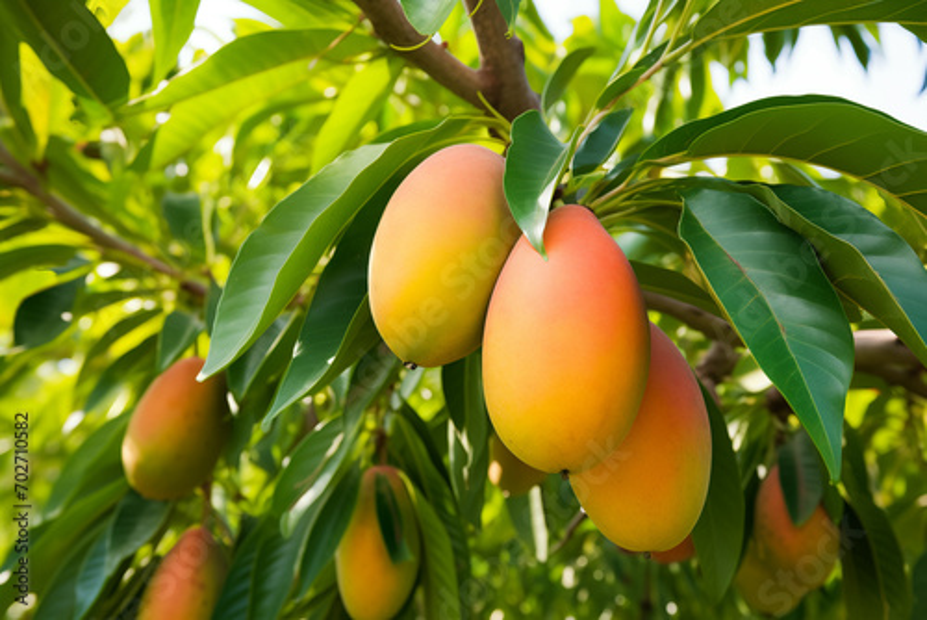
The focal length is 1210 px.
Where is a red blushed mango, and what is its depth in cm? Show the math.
Location: (566, 346)
Opposite edges: (557, 470), (575, 206)
Size in pixels = sqrt((575 - 557)**2 + (470 - 206)**2) = 265 px
True size ~ 11.6 cm
Distance from the camera = focal length * true size / size in pixels = 1210 * 11.6 / 265 = 53.0 cm
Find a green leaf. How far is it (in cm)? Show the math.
Location: (775, 309)
Opposite edges: (709, 190), (838, 476)
Size in pixels = sqrt((838 - 709)**2 + (476 - 190)**2) = 314 px
True size ~ 13.5 cm
Distance from the camera = focal length * true size / size in pixels = 1210 * 13.5 / 314 = 52.0 cm
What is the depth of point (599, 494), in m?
0.574
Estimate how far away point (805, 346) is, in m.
0.504
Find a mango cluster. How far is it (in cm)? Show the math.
Location: (547, 346)
Opposite edges: (403, 182), (696, 520)
Size in pixels = sqrt((696 - 403)**2 + (520 - 182)**2) = 447 px
True size ~ 20.7 cm
Distance from the camera = focal length * true size / size in pixels = 1210 * 20.7 / 447 = 56.0 cm
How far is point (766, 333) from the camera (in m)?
0.510
